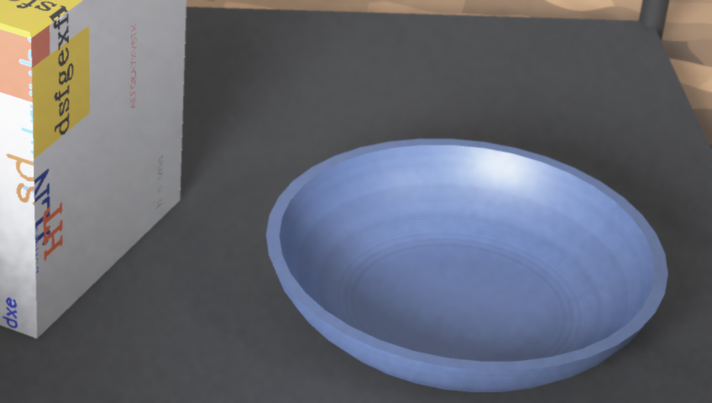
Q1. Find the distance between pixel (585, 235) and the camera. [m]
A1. 0.445 m

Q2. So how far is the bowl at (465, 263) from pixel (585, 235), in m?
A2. 0.030 m

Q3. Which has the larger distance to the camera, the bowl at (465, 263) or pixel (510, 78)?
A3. pixel (510, 78)

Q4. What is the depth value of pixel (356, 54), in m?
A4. 0.537 m

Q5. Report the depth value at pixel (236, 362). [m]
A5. 0.413 m

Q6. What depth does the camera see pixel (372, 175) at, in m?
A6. 0.452 m

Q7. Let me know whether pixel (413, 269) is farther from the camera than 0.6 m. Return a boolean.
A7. false

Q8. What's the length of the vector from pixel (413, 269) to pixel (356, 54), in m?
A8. 0.113 m

